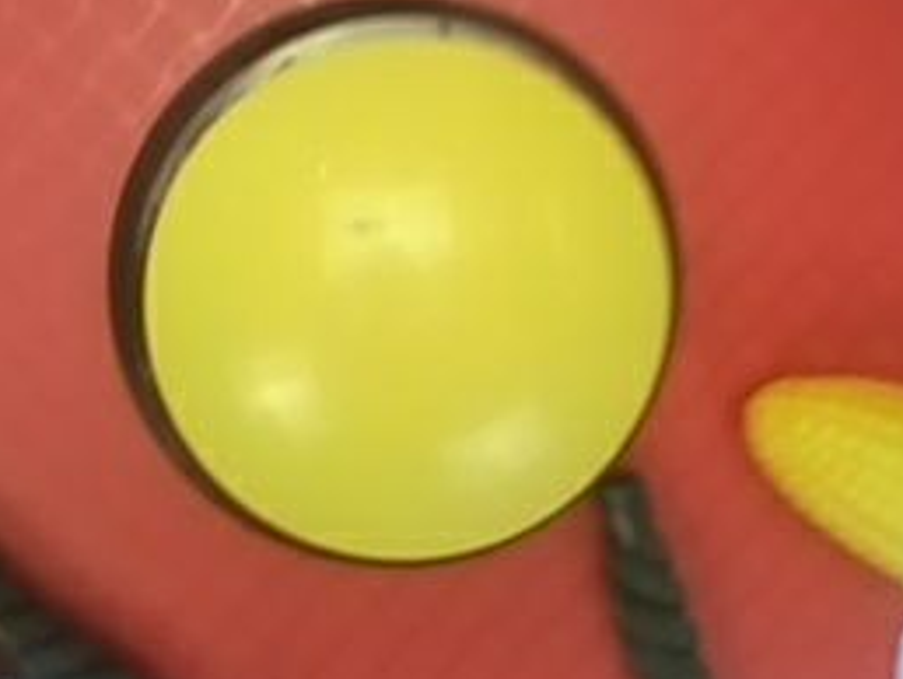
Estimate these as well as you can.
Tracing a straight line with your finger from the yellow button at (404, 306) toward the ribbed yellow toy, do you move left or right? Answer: Right
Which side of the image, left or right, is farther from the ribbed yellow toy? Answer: Left
